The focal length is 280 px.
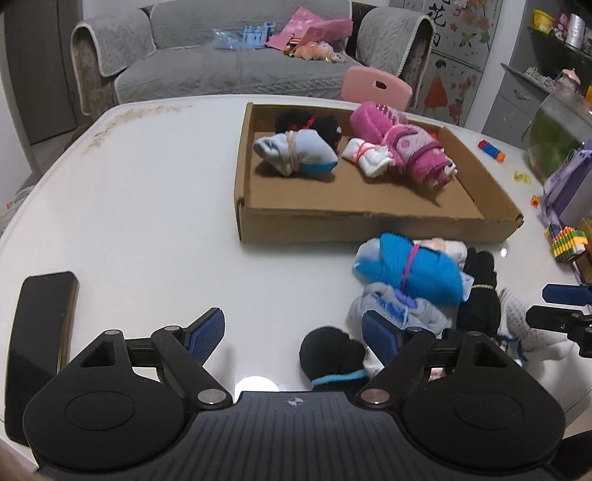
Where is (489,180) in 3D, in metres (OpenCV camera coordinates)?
(0.262, -0.095, 0.296)

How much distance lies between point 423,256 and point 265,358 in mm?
139

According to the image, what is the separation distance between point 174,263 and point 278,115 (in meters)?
0.236

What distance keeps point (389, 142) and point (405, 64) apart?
97.2 cm

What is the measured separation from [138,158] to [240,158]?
0.190m

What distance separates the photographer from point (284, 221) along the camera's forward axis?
217mm

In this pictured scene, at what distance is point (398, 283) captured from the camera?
0.195 metres

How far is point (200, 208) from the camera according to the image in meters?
0.271

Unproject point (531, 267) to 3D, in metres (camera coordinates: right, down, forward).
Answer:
(0.315, 0.022, 0.266)

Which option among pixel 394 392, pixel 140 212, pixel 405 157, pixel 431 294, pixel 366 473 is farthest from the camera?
pixel 405 157

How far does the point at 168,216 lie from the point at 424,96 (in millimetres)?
1489

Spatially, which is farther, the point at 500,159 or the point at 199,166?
the point at 500,159

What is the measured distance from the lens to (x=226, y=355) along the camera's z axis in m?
0.181

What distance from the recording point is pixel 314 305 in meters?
0.214

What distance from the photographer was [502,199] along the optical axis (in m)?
0.275

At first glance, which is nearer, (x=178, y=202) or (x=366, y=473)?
(x=366, y=473)

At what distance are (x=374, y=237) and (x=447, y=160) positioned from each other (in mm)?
156

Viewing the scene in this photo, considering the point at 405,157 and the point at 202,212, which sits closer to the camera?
the point at 202,212

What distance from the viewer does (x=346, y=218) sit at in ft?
0.714

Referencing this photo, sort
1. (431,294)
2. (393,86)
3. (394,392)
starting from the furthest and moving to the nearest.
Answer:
(393,86)
(431,294)
(394,392)

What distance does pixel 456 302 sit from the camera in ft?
0.643

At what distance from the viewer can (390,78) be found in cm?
77.0

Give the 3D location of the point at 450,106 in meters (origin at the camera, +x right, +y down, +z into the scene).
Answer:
(0.887, -0.822, 1.242)
